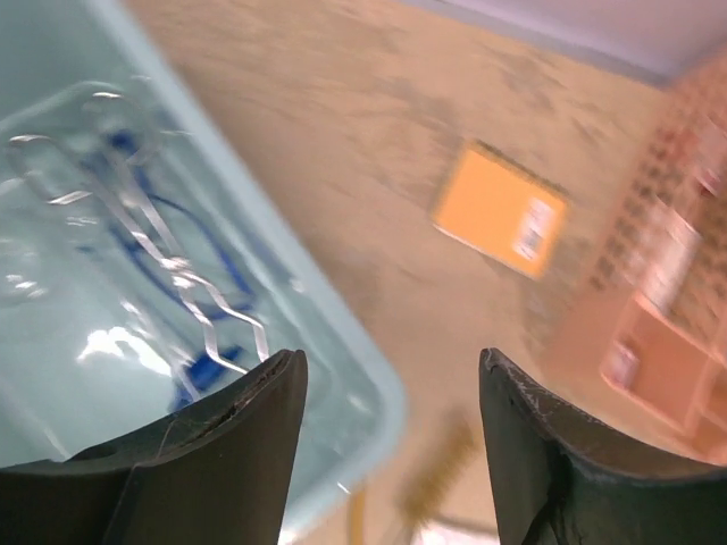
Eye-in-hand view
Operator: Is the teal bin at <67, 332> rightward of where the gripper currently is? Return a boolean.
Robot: false
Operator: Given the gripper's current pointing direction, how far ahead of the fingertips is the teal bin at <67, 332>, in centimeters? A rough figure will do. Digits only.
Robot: 11
